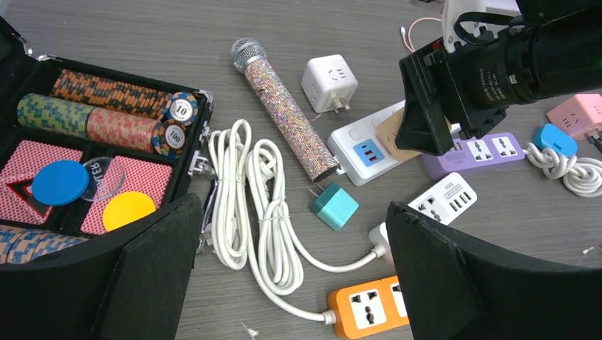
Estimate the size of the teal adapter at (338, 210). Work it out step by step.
Real size ≈ 4.4 cm
Edges: (320, 194), (349, 219)
Size in pixels = √((349 - 320)² + (219 - 194)²) = 38 px
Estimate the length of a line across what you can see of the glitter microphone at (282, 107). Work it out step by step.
Real size ≈ 3.7 cm
Edges: (270, 115), (294, 100)
Size in pixels = √((294 - 270)² + (115 - 100)²) = 28 px
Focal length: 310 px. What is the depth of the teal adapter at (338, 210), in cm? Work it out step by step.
Depth = focal length × real size / size in pixels = 310 × 4.4 / 38 = 35.9 cm
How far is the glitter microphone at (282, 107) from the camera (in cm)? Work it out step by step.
Depth = focal length × real size / size in pixels = 310 × 3.7 / 28 = 41.0 cm
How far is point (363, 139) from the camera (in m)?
0.414
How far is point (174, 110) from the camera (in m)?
0.377
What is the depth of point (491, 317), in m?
0.069
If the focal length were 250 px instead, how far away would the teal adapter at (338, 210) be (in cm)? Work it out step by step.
Depth = focal length × real size / size in pixels = 250 × 4.4 / 38 = 28.9 cm
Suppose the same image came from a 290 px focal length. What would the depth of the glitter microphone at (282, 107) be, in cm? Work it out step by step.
Depth = focal length × real size / size in pixels = 290 × 3.7 / 28 = 38.3 cm
